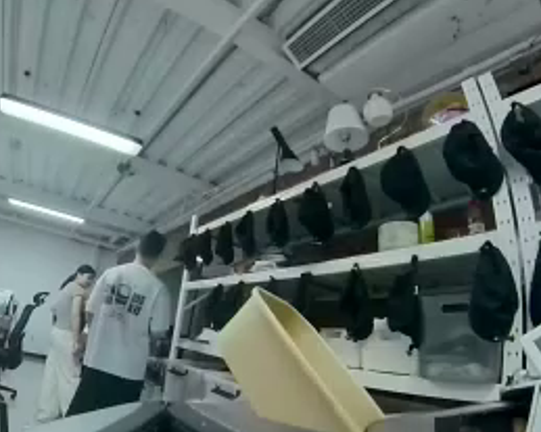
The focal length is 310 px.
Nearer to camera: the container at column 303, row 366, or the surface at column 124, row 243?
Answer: The container at column 303, row 366.
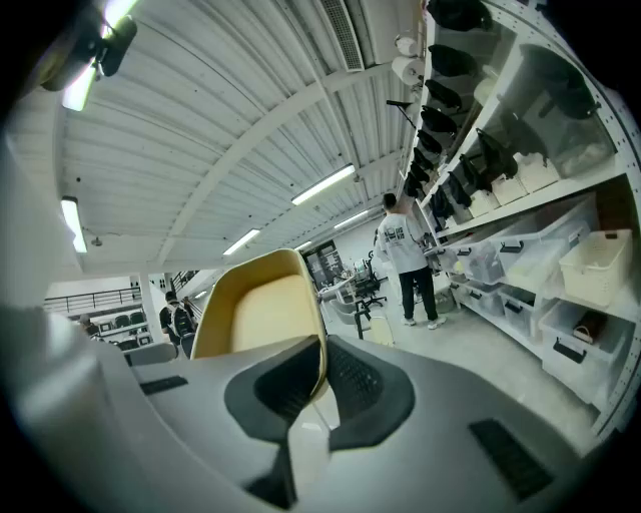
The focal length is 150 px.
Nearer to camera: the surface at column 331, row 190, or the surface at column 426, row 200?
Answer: The surface at column 426, row 200.
